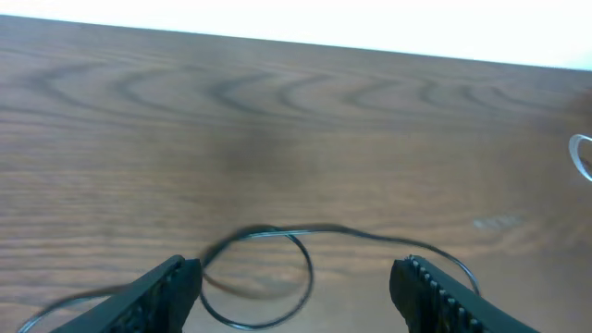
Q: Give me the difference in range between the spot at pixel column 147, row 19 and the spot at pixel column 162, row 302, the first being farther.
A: 32.3 cm.
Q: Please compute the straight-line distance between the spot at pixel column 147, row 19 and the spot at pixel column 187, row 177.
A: 22.9 cm.
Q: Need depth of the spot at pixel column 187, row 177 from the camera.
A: 34.6 cm.
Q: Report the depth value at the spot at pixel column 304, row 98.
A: 43.2 cm.
